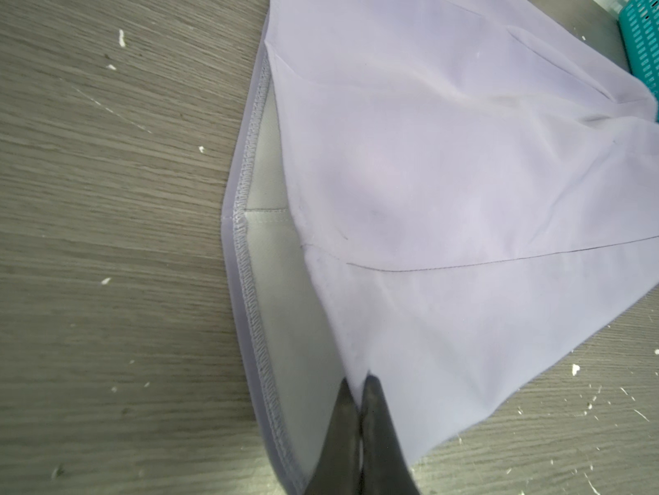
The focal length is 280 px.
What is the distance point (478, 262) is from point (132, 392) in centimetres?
19.1

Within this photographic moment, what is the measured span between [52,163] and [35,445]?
10.4 cm

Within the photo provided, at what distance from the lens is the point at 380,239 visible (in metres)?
0.154

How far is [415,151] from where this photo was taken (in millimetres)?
169

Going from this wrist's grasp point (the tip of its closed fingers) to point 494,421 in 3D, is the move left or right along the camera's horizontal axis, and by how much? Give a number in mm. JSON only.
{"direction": "right", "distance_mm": 99}

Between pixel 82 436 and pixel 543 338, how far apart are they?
0.266m

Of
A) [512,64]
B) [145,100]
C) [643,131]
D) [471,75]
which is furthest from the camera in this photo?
[643,131]

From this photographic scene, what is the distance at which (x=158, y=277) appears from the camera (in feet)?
0.445

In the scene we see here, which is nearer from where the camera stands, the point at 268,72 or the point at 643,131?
the point at 268,72

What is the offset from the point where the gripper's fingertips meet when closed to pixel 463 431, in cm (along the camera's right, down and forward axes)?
(7.4, 5.8, 7.0)

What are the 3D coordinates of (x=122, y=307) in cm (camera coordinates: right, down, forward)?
(-8.8, 2.4, 12.9)

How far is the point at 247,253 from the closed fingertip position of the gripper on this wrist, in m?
0.084

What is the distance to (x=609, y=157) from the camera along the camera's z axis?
0.261m

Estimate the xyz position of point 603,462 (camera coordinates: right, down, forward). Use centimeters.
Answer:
(21.3, 15.6, 19.9)

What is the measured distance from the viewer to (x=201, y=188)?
149mm

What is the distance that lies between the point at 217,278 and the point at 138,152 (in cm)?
7.0

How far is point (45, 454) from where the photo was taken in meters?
0.113

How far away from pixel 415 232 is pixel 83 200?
16.3 cm

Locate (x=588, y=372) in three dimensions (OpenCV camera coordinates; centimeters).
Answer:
(21.6, 9.7, 21.3)

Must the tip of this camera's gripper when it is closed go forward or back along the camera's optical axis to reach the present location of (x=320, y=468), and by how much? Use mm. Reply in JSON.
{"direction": "back", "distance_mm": 35}

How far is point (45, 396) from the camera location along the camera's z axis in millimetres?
116

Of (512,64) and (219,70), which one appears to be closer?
(219,70)

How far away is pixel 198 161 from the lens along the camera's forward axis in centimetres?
15.2

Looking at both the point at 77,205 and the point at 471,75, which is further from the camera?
the point at 471,75

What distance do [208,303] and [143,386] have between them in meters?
0.038

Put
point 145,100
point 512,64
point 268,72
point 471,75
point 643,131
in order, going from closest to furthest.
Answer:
point 145,100 → point 268,72 → point 471,75 → point 512,64 → point 643,131

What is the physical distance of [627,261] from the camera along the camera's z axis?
0.244 m
